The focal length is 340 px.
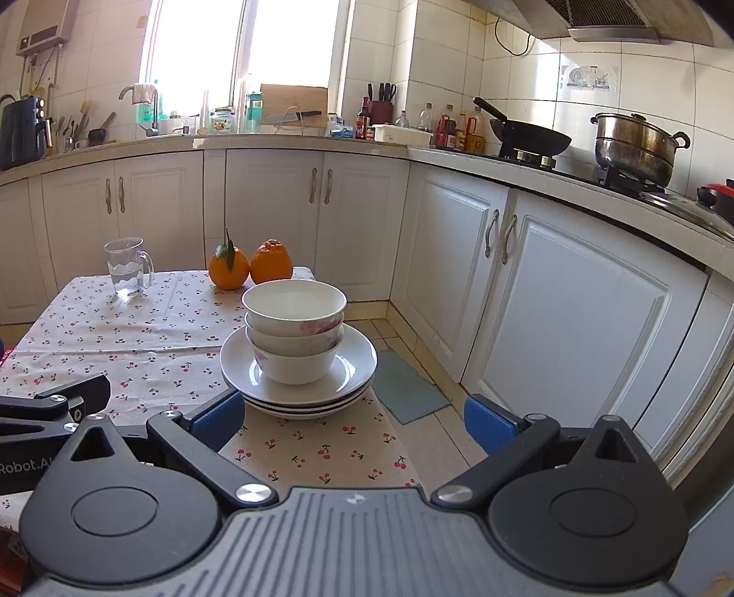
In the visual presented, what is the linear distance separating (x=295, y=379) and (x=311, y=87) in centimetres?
166.4

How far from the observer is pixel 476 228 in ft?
3.22

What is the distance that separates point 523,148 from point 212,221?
46.15 inches

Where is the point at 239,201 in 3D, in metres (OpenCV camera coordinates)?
(-0.446, -0.440, 1.214)

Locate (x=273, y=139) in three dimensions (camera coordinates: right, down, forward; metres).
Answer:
(-0.300, -0.643, 1.105)

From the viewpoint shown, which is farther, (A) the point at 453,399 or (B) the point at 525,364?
(A) the point at 453,399

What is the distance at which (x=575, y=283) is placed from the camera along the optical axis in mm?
663

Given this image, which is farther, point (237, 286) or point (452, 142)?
point (452, 142)

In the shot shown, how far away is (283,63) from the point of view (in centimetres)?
142.8

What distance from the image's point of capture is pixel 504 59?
1239mm

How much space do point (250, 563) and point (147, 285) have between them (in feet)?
2.10

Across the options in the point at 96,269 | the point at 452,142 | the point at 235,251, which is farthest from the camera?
the point at 452,142

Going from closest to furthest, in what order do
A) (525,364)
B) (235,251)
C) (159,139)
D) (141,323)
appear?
(141,323) → (235,251) → (525,364) → (159,139)

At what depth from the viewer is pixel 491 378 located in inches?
38.74

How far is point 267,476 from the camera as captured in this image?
0.932 ft

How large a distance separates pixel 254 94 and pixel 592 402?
5.209ft

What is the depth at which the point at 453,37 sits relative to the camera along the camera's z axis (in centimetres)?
128.6

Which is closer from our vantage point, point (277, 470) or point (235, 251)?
point (277, 470)

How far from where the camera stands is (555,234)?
2.302ft

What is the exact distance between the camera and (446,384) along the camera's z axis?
1216mm

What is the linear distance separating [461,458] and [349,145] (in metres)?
1.18

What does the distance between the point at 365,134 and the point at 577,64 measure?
1.09m

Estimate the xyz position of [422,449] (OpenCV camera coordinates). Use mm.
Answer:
(210, 417, 999)
